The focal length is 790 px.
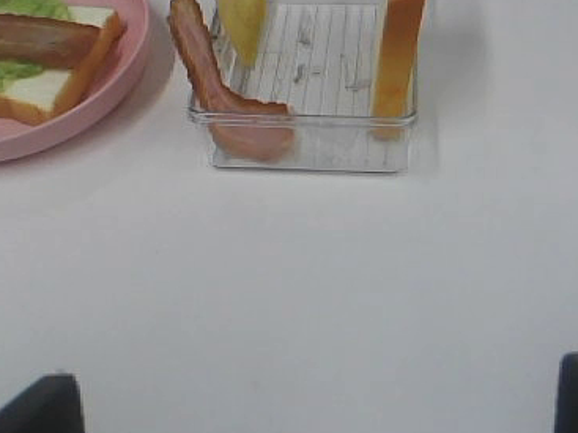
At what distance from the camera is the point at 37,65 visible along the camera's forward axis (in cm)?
51.8

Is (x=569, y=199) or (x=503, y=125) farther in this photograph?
(x=503, y=125)

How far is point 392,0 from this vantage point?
42.1cm

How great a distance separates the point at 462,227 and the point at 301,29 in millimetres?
211

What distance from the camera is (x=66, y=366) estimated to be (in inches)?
15.86

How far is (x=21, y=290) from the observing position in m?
0.436

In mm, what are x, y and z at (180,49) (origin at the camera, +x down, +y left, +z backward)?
(-95, 61, -447)

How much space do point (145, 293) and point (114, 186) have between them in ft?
0.280

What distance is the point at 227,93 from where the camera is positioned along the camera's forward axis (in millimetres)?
466

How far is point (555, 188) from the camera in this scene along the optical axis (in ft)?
1.508

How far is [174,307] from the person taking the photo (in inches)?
16.62

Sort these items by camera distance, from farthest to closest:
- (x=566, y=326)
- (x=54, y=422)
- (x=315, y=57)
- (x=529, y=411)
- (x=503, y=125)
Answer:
(x=315, y=57)
(x=503, y=125)
(x=566, y=326)
(x=529, y=411)
(x=54, y=422)

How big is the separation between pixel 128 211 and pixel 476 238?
20.3 centimetres

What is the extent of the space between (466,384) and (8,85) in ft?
1.112

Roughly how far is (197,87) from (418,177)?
5.56 inches

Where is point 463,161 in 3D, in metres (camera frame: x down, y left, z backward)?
(-0.034, -0.107, -0.478)

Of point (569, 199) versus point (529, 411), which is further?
point (569, 199)

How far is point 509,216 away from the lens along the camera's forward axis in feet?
1.469

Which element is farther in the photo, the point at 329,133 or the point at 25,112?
the point at 25,112

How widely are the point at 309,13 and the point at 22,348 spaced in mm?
317

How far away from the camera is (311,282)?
1.401ft

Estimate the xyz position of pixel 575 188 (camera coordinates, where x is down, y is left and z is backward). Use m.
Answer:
(-0.017, -0.168, -0.459)

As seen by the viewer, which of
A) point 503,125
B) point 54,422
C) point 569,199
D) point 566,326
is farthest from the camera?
point 503,125
